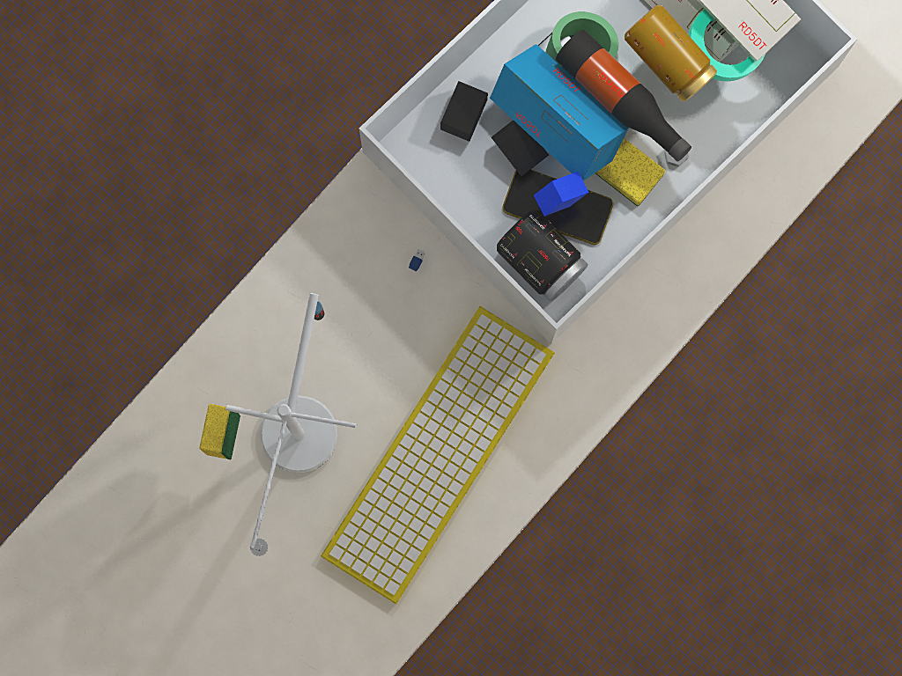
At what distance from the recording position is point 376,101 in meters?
4.331

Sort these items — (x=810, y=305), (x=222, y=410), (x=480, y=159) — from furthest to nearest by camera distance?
(x=810, y=305) → (x=480, y=159) → (x=222, y=410)

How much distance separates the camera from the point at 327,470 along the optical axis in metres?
3.611

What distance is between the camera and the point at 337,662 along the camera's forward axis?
3.576 metres

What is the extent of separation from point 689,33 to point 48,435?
1377 millimetres

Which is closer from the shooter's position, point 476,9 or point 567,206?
point 567,206

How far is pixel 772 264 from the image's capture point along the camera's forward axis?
169.21 inches

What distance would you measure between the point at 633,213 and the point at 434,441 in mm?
450

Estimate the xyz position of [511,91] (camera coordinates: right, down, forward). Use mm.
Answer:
(87, -357, 3576)

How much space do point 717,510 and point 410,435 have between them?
32.96 inches

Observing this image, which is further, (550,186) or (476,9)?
(476,9)

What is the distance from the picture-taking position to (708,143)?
3671 millimetres

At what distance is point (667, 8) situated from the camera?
11.962 ft

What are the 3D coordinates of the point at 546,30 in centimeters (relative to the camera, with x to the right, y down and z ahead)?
(14.3, -46.0, 369.2)

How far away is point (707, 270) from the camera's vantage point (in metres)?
3.650

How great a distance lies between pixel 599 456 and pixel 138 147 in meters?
0.966

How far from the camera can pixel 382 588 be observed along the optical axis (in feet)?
11.730
